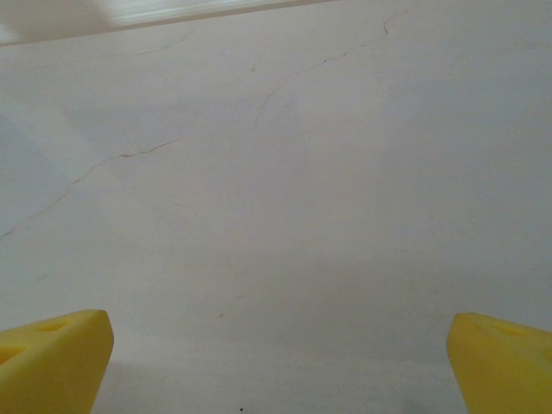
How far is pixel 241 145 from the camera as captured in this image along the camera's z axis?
25.0cm

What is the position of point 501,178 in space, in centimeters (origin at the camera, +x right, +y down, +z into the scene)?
(12.9, -1.6, 19.1)

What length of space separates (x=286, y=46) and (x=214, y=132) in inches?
5.06

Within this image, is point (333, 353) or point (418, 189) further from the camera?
point (418, 189)

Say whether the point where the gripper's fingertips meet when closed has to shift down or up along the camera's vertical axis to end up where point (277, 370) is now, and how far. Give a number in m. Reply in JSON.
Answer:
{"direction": "down", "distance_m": 0.040}

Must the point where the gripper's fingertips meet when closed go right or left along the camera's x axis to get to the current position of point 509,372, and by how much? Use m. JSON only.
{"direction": "right", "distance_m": 0.048}

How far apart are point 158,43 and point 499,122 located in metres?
0.352

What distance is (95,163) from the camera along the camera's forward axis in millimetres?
271

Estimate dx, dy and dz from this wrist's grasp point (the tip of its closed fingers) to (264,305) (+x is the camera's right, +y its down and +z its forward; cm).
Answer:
(-0.6, 1.6, 7.8)

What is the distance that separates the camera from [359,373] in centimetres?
14.5

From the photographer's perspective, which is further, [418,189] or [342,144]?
[342,144]

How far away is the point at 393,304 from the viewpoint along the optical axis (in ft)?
0.525

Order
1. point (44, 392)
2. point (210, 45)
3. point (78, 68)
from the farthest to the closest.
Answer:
point (78, 68) > point (210, 45) > point (44, 392)

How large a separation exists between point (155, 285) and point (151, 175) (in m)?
0.092

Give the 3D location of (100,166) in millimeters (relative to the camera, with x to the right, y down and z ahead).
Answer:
(-138, -33, 268)

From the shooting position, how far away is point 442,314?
0.153 m

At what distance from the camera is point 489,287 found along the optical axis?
0.156 meters

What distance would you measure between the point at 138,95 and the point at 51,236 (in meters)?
0.159

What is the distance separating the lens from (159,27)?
1.364ft

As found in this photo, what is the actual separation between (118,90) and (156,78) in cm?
4.0

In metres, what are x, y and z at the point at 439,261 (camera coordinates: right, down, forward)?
(0.083, 0.027, 0.168)

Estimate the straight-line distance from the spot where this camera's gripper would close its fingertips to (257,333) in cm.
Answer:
7.6

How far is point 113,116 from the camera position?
0.308 m

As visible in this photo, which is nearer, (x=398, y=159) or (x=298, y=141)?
(x=398, y=159)

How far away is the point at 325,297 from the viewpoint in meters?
0.168

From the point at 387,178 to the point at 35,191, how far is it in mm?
263

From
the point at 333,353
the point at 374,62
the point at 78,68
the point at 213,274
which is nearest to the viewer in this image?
the point at 333,353
